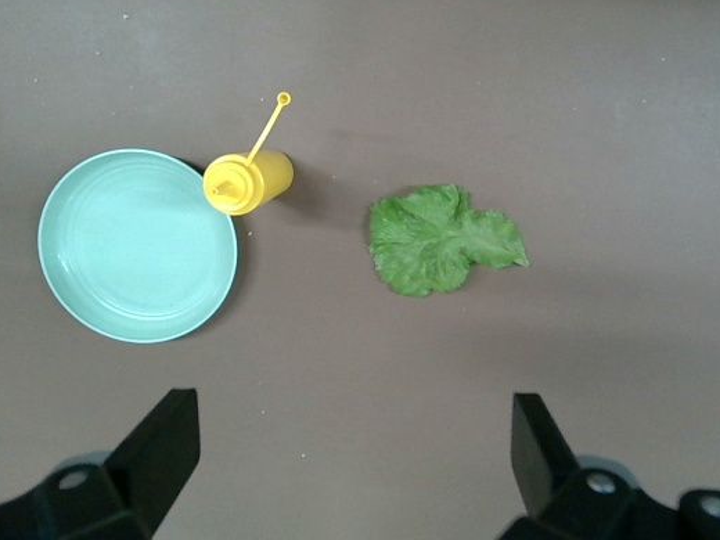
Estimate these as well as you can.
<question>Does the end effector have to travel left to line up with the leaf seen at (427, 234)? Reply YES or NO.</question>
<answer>NO</answer>
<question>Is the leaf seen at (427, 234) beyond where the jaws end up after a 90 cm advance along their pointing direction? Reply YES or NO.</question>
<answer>NO</answer>
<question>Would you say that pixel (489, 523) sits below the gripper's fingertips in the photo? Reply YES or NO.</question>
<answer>YES</answer>
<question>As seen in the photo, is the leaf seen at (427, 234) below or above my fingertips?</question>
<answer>above</answer>
